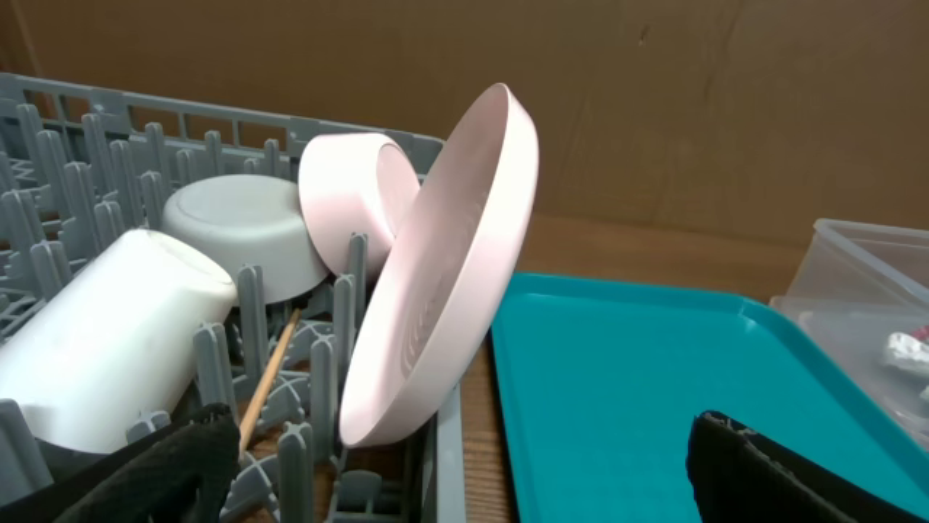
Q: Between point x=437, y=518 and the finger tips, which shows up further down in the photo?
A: In the photo, point x=437, y=518 appears further down.
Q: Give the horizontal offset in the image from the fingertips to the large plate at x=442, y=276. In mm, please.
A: Close to 13 millimetres to the left.
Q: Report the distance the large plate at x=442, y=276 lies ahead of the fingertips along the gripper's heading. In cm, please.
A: I'd say 16.9 centimetres.
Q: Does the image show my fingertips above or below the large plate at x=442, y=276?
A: The fingertips appear below the large plate at x=442, y=276 in the image.
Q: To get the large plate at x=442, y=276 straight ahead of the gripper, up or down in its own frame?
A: Move the gripper down.
